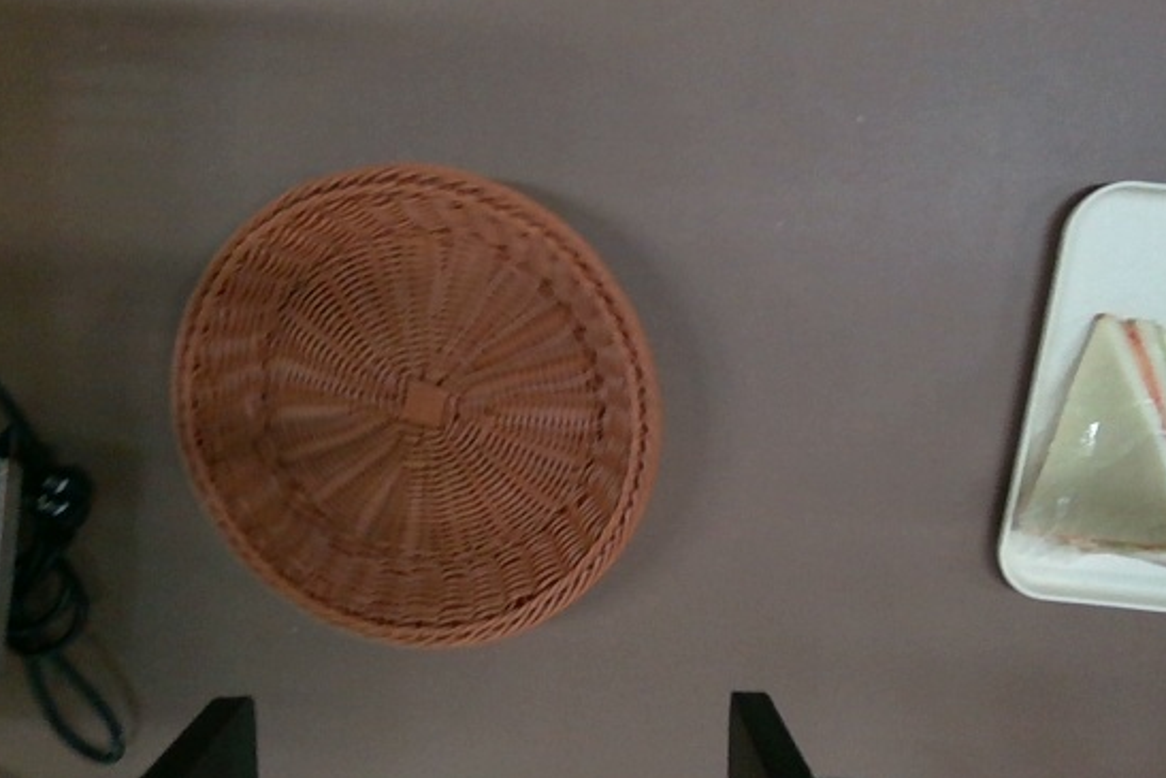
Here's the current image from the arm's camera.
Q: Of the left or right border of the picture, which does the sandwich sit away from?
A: Left.
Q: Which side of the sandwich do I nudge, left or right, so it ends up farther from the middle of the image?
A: Left.
